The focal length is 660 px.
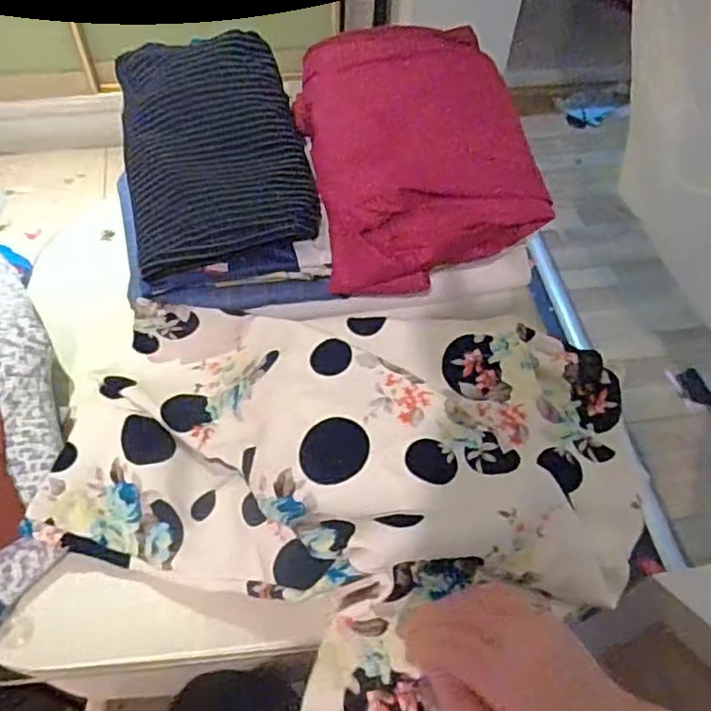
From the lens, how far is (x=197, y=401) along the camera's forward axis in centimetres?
58.4

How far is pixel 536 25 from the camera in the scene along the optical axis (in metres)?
1.53

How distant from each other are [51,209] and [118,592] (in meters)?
1.24

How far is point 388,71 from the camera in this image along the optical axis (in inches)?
23.58

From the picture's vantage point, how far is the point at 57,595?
52.8 centimetres

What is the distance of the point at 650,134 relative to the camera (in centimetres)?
76.2

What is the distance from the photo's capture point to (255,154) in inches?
23.16

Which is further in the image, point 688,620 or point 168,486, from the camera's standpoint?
point 688,620

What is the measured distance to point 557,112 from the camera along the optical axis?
1629 mm

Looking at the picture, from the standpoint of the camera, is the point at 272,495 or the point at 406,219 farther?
the point at 406,219

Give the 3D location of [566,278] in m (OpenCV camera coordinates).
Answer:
(0.456, -0.165, 1.419)

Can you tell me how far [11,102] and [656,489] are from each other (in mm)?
1778

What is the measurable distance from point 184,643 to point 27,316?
0.32 m

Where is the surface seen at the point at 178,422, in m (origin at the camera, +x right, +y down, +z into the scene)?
(-0.153, 0.058, 0.567)

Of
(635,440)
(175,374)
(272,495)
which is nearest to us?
(272,495)

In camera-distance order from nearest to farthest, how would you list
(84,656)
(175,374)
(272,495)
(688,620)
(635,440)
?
(272,495), (84,656), (175,374), (688,620), (635,440)

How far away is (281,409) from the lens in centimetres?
50.9

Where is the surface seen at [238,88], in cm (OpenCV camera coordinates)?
(-10.6, -24.0, 59.3)

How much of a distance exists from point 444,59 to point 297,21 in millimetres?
959

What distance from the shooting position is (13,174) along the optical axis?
158.9 cm

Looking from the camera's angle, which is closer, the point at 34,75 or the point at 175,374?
the point at 175,374

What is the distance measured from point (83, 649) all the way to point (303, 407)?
26.7cm

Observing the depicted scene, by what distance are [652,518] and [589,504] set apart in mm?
772
